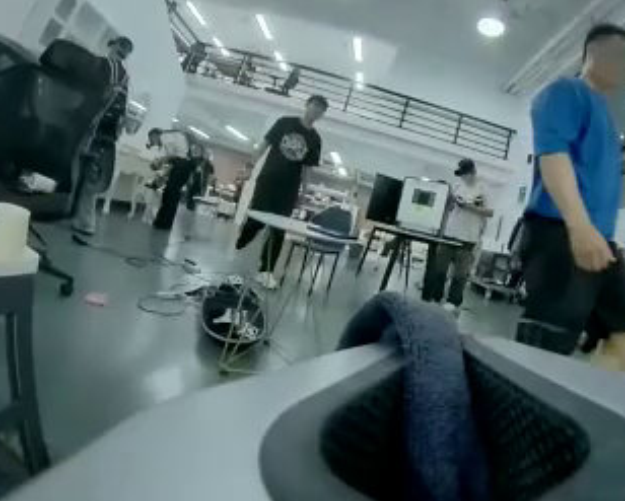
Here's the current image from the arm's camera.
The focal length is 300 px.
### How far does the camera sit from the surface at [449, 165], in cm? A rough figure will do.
550

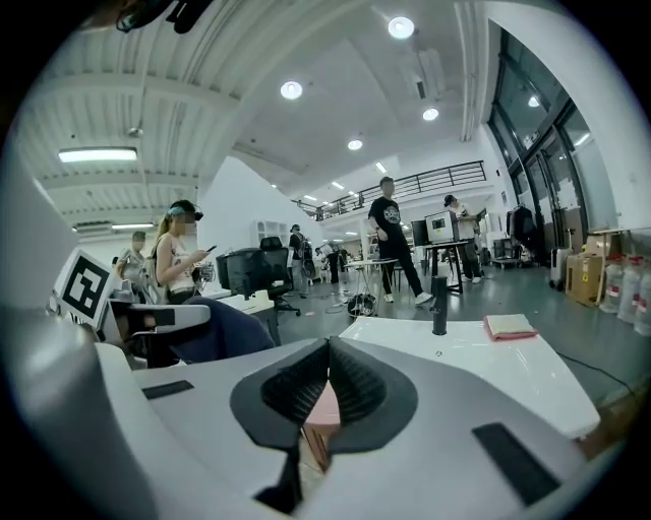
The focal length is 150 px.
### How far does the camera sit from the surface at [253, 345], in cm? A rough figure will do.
20

